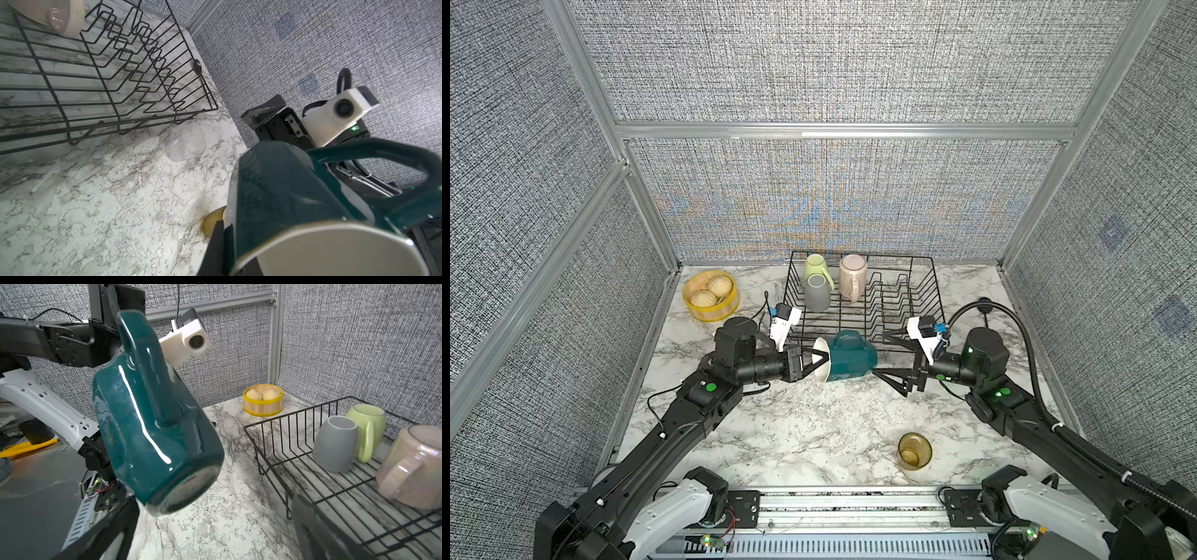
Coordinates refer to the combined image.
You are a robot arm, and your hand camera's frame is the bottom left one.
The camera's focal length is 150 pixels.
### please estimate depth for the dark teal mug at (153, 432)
approximately 3.6 in

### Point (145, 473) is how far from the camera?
approximately 3.4 in

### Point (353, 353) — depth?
approximately 19.2 in

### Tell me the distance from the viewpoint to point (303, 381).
approximately 27.0 in

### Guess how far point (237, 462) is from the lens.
approximately 18.5 in

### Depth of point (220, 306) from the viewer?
approximately 25.4 in

